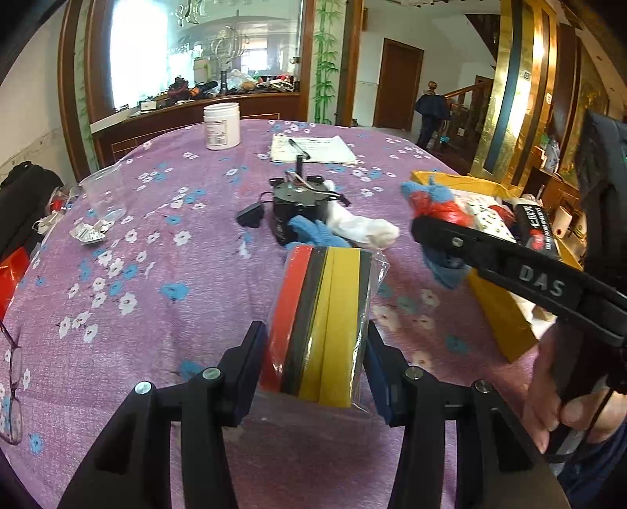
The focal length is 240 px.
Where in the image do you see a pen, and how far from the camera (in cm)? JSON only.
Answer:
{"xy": [299, 148], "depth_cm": 48.0}

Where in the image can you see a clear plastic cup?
(102,196)

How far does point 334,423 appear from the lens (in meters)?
0.127

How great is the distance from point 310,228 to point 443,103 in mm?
3280

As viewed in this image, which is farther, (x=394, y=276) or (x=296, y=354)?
(x=394, y=276)

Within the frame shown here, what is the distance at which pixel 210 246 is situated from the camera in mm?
242

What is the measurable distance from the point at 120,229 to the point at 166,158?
0.289m

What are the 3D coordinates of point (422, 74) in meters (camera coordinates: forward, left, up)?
(3.486, -2.299, 3.984)

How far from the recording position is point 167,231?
255 millimetres

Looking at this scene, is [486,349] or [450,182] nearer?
[486,349]

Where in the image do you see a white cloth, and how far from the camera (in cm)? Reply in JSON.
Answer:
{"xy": [365, 229], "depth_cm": 23.3}

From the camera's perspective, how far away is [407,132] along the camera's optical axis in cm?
421.2

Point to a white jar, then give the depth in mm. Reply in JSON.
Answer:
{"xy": [221, 125], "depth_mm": 451}

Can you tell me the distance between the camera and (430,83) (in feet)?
7.398

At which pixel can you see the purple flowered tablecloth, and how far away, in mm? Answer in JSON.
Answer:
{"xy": [157, 274], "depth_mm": 206}

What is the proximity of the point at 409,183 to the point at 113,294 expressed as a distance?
0.291 meters

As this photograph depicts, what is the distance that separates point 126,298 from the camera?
0.181m

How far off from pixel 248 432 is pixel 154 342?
10.3 centimetres

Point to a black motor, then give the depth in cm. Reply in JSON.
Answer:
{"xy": [298, 208], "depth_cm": 21.4}

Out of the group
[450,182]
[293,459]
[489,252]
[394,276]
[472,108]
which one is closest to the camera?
[489,252]

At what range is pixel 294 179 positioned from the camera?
0.763 ft

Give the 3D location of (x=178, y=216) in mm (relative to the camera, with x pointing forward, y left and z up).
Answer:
(280, 178, 63)

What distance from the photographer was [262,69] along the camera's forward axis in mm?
957
